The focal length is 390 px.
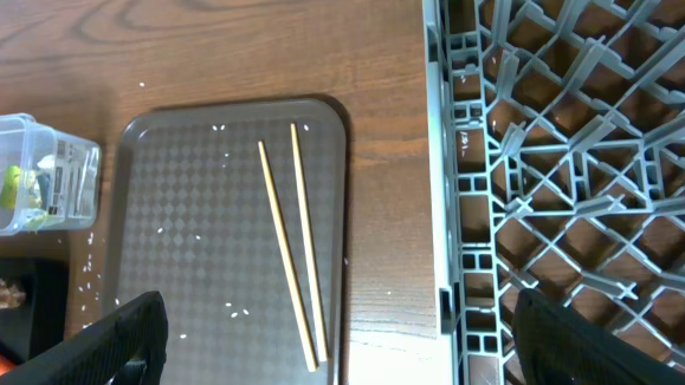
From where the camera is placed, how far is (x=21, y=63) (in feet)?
1.890

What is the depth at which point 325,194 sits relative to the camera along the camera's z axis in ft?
1.279

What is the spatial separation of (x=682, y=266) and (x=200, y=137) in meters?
0.465

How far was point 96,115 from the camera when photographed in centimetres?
51.2

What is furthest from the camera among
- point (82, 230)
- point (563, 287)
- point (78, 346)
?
point (82, 230)

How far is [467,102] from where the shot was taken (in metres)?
0.343

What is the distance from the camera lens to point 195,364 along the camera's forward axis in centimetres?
41.6

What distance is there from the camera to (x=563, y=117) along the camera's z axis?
0.322 meters

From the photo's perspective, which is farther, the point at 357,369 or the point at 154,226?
the point at 154,226

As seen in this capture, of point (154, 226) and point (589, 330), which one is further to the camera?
point (154, 226)

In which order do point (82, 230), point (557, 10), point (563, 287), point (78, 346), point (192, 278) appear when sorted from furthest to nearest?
point (82, 230) → point (192, 278) → point (557, 10) → point (563, 287) → point (78, 346)

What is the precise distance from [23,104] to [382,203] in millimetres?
566

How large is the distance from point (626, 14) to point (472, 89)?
5.14 inches

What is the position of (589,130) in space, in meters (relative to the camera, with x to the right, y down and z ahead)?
(0.175, -0.044, 0.268)

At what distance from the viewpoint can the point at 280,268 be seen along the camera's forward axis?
1.301ft

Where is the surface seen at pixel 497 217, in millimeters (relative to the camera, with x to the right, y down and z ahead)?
(133, 22, 328)

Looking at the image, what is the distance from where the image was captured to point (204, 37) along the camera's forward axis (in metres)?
0.470

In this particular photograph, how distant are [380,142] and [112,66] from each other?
39.2 centimetres

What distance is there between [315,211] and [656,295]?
0.941 feet

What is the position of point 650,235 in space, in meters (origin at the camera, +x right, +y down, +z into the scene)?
(0.239, 0.034, 0.296)

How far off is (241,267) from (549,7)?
1.275 ft

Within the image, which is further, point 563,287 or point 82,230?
point 82,230

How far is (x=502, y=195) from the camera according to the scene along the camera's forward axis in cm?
33.0
